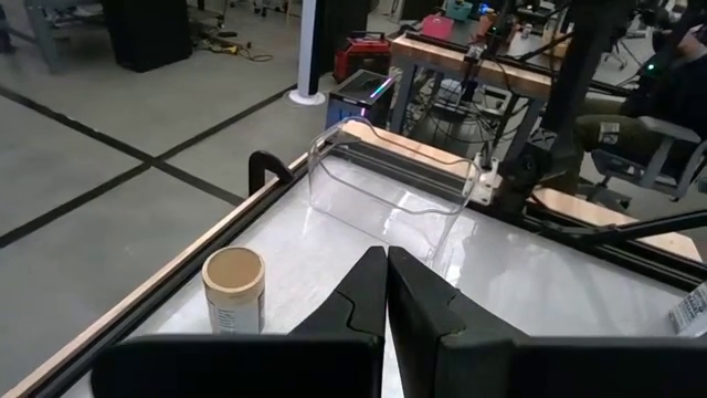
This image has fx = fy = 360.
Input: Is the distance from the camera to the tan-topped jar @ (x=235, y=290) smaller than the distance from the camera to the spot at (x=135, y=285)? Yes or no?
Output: yes
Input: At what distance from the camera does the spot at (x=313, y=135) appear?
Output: The estimated depth of the spot at (x=313, y=135) from the camera is 2.59 m.
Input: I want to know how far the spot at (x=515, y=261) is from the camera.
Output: The distance between the lens and the spot at (x=515, y=261) is 0.58 m.
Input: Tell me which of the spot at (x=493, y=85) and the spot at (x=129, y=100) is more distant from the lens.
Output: Between the spot at (x=493, y=85) and the spot at (x=129, y=100), the object deeper in the scene is the spot at (x=129, y=100).
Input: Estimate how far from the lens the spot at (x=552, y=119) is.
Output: The spot at (x=552, y=119) has a depth from the camera of 0.56 m.
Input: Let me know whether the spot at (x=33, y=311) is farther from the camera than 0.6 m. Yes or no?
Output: yes
